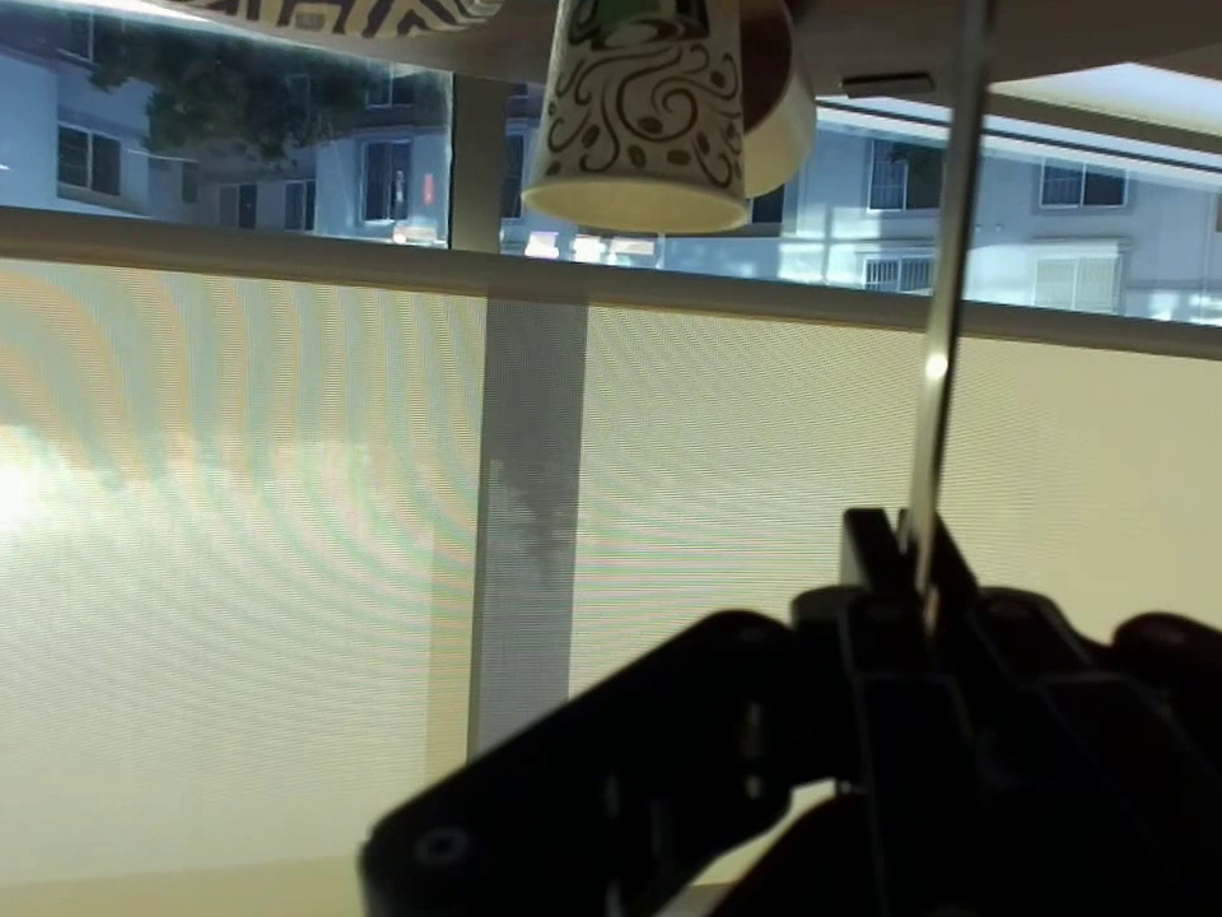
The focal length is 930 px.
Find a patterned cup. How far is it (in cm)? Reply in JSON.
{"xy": [640, 150], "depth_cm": 31.6}
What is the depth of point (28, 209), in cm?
72.5
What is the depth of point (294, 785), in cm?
82.2
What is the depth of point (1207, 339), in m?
1.055
